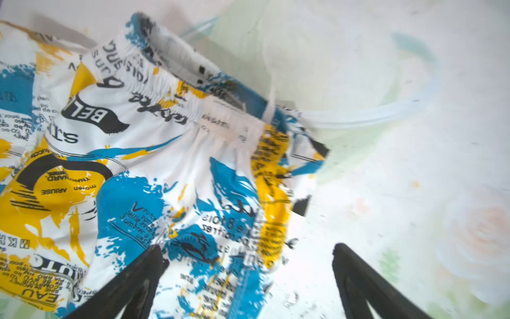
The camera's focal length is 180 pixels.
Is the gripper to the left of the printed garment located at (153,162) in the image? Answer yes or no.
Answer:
No.
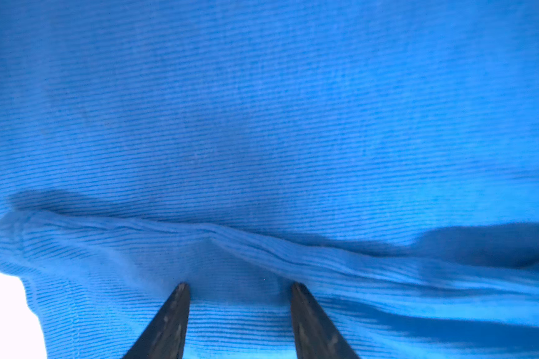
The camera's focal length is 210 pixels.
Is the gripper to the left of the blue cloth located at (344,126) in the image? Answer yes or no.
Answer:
Yes.
